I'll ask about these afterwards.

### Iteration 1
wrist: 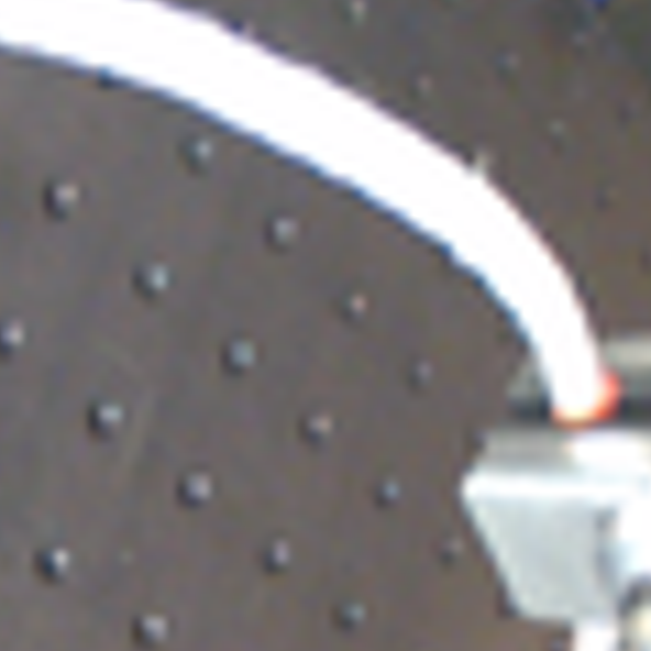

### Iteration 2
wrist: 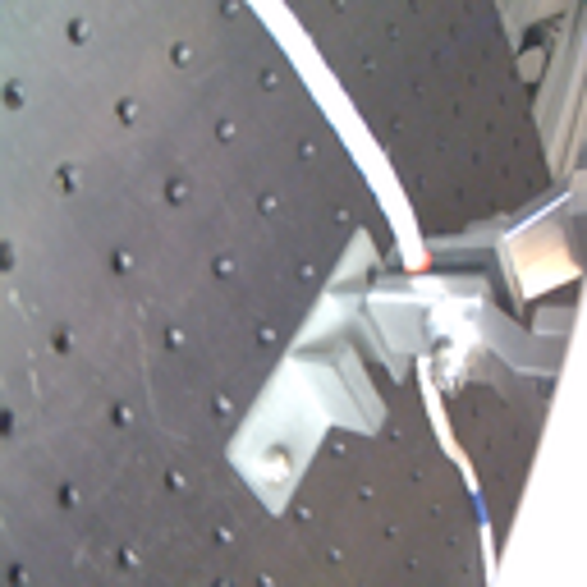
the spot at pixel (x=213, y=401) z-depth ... 16.1cm
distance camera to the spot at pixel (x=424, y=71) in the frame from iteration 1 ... 30.2cm
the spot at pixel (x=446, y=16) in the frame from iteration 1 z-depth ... 30.8cm
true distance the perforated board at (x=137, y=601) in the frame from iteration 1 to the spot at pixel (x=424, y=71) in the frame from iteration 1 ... 12.9cm
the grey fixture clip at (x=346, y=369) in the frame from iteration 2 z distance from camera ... 15.8cm
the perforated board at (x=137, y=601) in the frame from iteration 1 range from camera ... 24.1cm
